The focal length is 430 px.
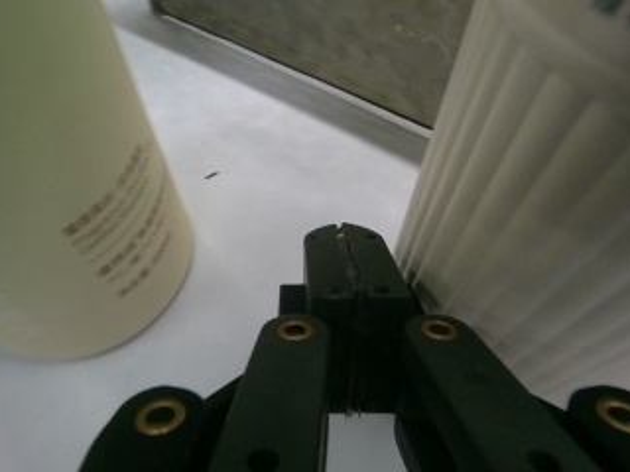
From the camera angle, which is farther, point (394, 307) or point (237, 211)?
point (237, 211)

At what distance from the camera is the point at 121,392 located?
5.19 inches

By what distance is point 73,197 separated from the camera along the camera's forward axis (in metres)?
0.090

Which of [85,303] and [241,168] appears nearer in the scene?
[85,303]

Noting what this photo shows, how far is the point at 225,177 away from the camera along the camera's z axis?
179 millimetres

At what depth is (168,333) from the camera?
142 mm

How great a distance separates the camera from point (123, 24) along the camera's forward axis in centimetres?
24.1

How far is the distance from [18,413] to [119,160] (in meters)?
0.090

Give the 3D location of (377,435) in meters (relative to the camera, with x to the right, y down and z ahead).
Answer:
(0.018, 0.059, 0.126)

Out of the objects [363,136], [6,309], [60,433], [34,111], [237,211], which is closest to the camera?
[34,111]

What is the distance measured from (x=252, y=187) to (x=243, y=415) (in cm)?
13.0

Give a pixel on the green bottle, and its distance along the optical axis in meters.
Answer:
[12,177], 0.078 meters

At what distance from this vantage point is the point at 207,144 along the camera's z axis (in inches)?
7.46

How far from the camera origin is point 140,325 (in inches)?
5.38

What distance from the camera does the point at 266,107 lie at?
20.3 cm

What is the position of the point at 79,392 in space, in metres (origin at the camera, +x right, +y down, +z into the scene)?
(-0.074, 0.049, 0.132)

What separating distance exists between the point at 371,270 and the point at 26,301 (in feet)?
0.274
